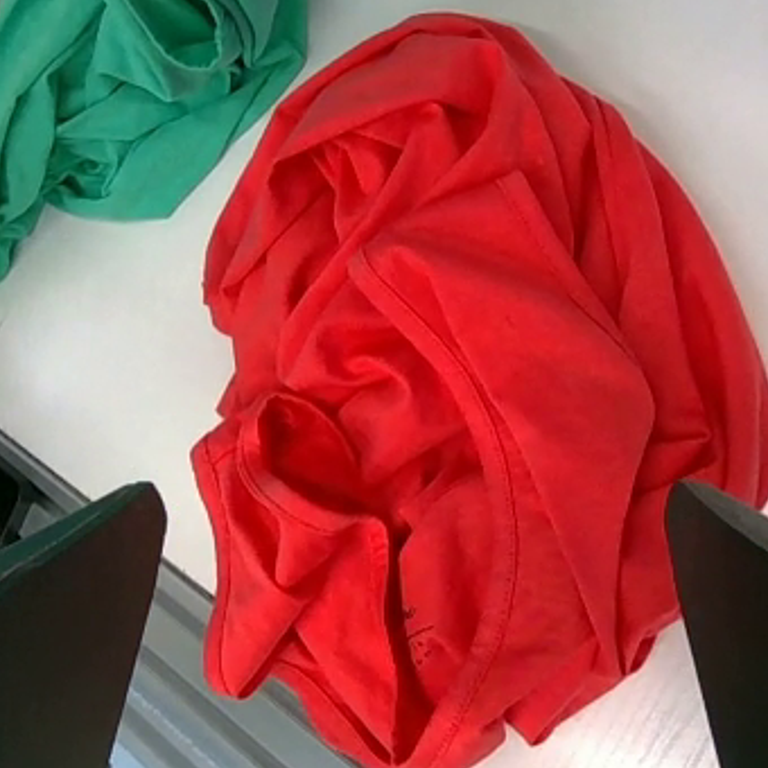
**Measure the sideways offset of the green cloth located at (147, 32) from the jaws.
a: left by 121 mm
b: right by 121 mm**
a

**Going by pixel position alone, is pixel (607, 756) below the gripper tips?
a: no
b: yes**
b

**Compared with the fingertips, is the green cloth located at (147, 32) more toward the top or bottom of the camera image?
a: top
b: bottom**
a

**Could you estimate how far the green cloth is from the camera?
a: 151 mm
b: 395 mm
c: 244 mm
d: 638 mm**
b

